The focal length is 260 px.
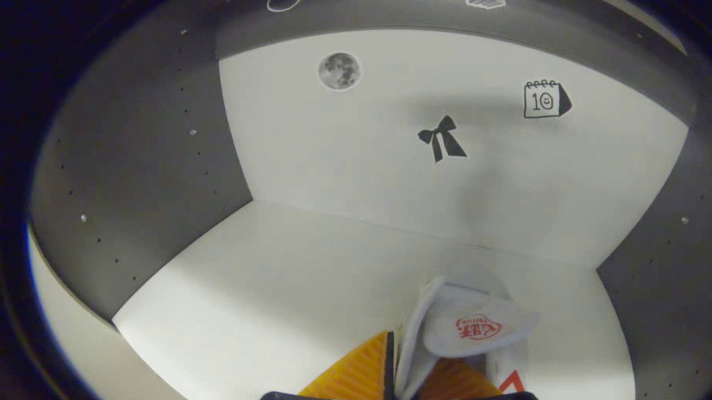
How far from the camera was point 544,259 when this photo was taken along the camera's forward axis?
0.714 feet

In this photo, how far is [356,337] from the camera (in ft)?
0.510

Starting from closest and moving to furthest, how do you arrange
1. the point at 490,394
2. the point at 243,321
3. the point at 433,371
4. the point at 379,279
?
the point at 490,394 < the point at 433,371 < the point at 243,321 < the point at 379,279

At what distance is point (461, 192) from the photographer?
0.218m

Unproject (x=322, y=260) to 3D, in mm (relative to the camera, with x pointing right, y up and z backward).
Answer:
(-34, -66, -237)

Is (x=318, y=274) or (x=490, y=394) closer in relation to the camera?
(x=490, y=394)

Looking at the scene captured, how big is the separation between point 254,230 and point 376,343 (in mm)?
224

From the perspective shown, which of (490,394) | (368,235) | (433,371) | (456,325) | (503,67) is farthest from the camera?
(368,235)

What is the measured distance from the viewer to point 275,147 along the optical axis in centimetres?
27.4

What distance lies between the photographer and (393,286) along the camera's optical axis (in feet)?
0.664

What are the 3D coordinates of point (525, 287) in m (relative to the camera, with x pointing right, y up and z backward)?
(0.167, -0.095, -0.191)

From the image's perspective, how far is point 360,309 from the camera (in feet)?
0.591

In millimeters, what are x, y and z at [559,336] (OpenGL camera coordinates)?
(177, -132, -132)

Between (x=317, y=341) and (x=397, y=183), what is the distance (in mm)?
176

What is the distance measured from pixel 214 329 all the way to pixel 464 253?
25.8cm

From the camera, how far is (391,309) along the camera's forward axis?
17.8cm

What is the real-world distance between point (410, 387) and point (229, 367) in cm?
13.9

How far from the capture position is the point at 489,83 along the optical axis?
149mm

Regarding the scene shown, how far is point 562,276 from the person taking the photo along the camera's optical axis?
7.63 inches

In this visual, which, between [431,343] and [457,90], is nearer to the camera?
[431,343]

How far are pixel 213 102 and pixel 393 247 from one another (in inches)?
11.39

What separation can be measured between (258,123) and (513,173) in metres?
0.269
